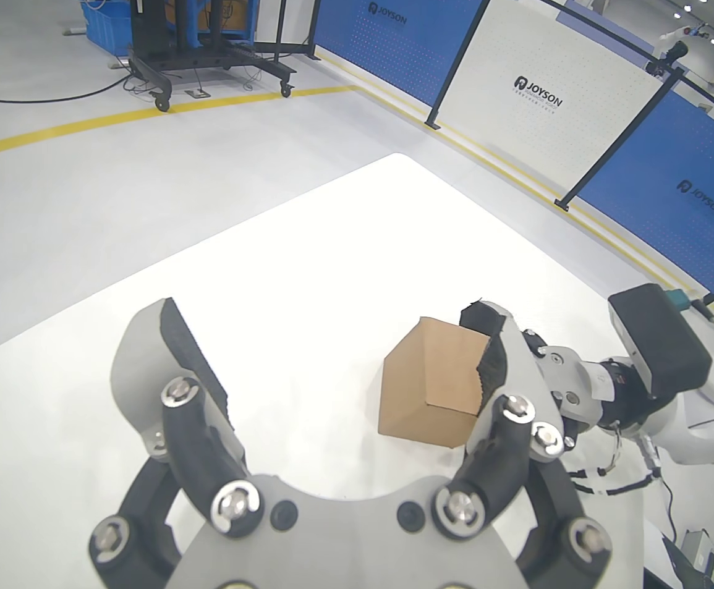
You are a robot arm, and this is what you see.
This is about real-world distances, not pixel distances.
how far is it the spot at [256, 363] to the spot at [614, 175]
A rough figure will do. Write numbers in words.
Three hundred fourteen centimetres.

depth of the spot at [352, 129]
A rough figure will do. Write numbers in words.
Two hundred twenty-eight centimetres.

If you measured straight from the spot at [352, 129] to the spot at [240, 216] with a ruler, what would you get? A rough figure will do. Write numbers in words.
One hundred forty-one centimetres.

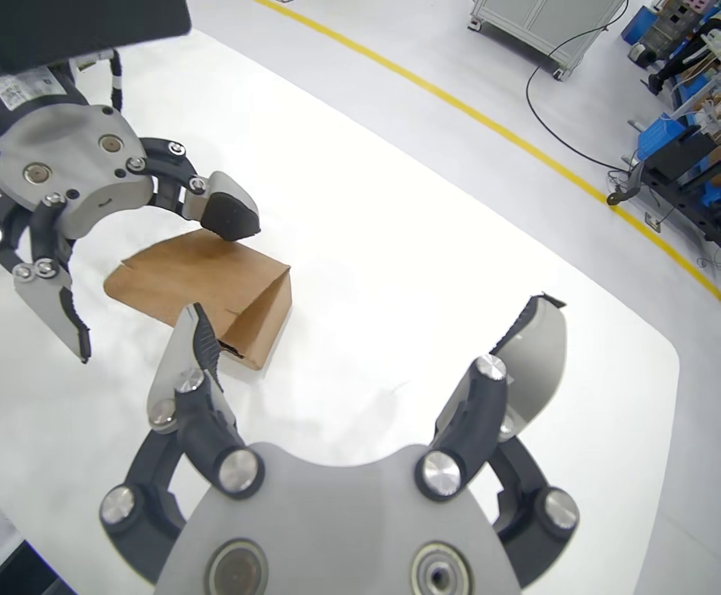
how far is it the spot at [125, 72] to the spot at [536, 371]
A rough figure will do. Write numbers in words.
Sixty-two centimetres.

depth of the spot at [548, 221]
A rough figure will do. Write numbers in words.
One hundred thirty-six centimetres.

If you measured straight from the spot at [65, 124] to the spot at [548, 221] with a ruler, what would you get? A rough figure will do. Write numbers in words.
One hundred seventy-four centimetres.

